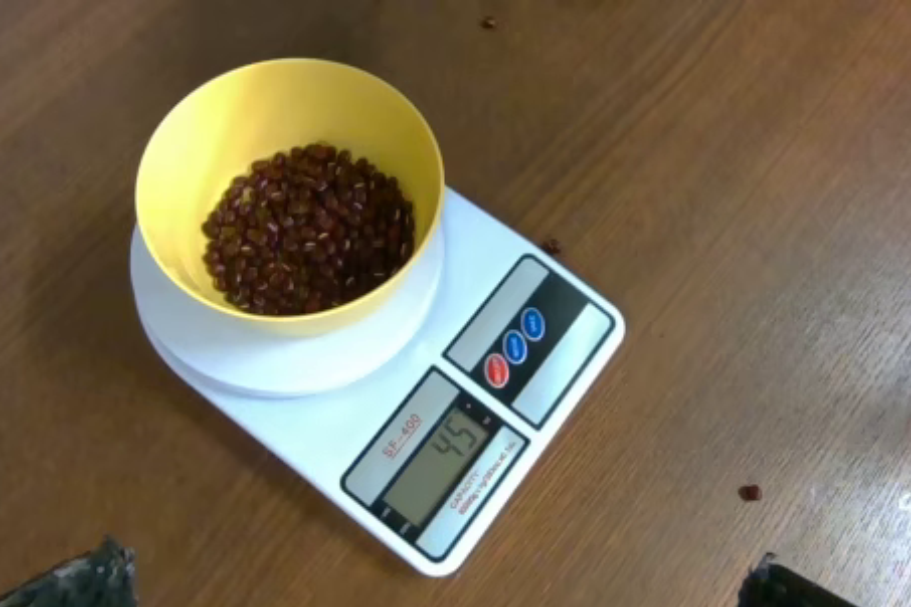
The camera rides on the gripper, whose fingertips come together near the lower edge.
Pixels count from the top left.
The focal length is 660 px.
Horizontally, the scale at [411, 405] is offset from the gripper to the left.
Looking through the wrist camera, the vertical separation between the gripper's forward line and the bowl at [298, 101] is 5.0 cm up.
In the pointing direction, the distance still to close between the jaws and the bowl is 23.8 cm.
To center on the bowl, the arm must translate left.
